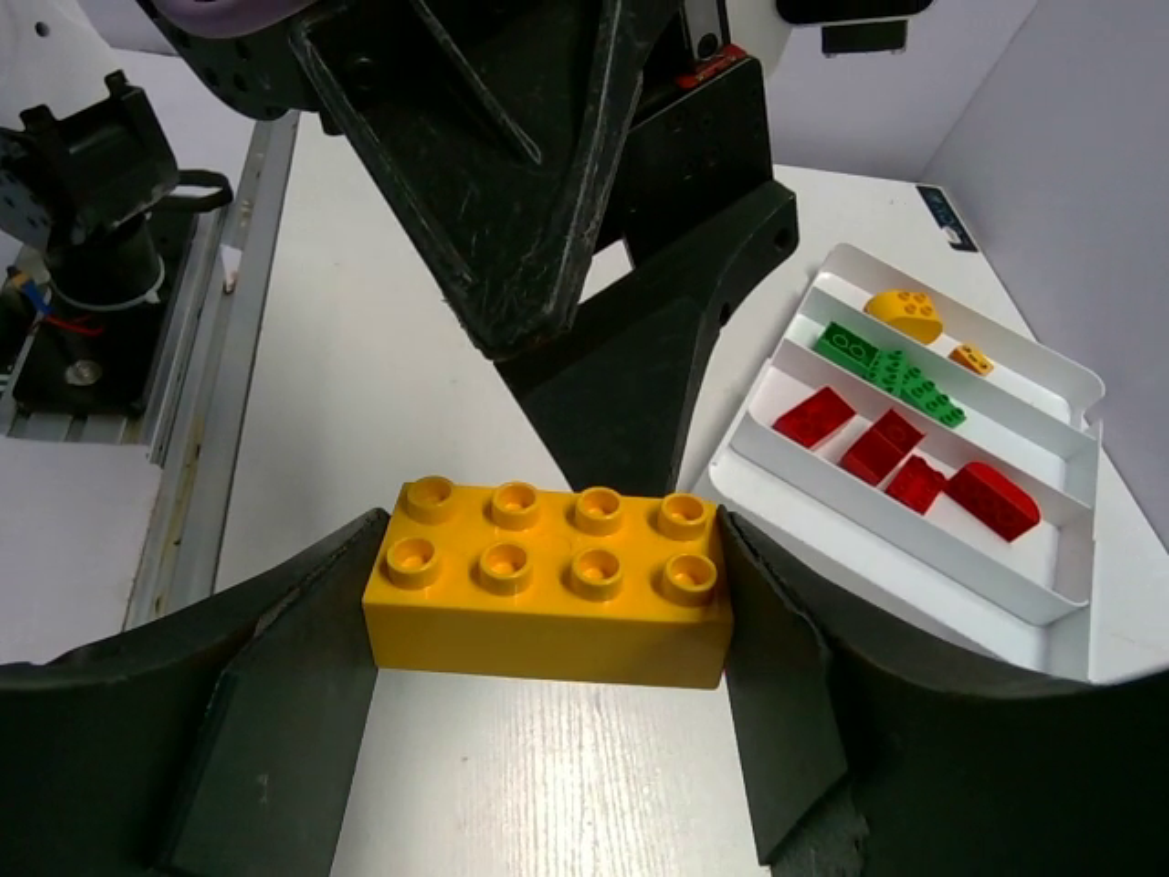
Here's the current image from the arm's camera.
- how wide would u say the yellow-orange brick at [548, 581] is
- Roughly 3.5 cm.
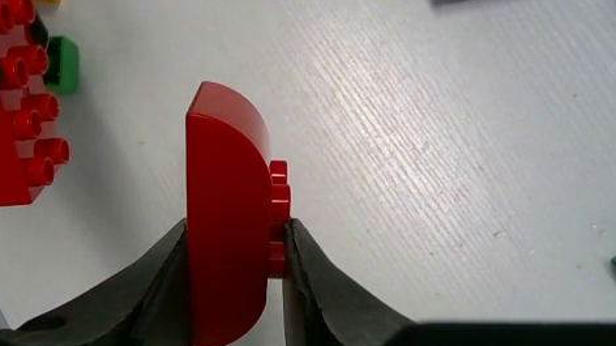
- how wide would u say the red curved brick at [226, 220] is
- Roughly 2.6 cm.
